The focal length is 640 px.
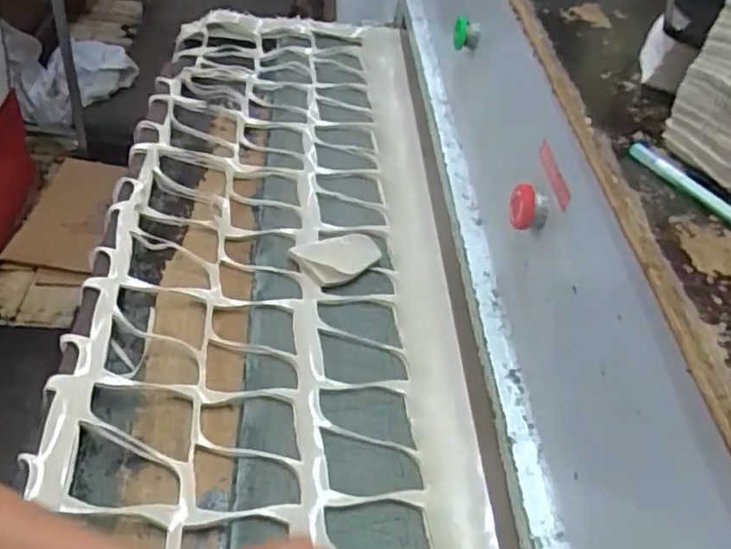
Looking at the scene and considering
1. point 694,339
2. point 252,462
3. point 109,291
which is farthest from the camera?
point 109,291

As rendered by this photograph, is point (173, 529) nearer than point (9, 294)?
Yes

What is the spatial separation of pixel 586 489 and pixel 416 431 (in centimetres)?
19.0

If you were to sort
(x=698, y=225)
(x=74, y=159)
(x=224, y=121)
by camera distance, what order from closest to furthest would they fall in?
(x=698, y=225), (x=224, y=121), (x=74, y=159)

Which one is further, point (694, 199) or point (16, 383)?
point (16, 383)

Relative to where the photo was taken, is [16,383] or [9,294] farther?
[9,294]

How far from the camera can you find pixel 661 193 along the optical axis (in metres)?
0.428

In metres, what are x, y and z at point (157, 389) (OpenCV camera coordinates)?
(-0.205, 0.113, 0.620)

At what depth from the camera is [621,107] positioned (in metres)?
0.515

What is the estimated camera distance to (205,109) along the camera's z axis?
97.9 centimetres

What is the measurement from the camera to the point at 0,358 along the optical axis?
1792 millimetres

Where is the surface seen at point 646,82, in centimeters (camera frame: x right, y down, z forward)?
(23.3, -15.9, 53.7)

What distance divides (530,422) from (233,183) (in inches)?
20.76

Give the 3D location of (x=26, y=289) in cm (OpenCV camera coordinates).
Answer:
(-110.7, 4.9, 203.5)

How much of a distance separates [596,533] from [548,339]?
0.529 ft

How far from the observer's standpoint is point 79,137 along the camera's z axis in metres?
2.560

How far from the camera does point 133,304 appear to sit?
710 millimetres

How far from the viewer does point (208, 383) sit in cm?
64.5

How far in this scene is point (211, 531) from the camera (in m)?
0.544

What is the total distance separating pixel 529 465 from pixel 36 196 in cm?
243.0

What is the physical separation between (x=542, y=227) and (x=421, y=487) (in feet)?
0.852

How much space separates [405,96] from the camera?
1053 mm

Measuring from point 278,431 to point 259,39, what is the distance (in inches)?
34.79
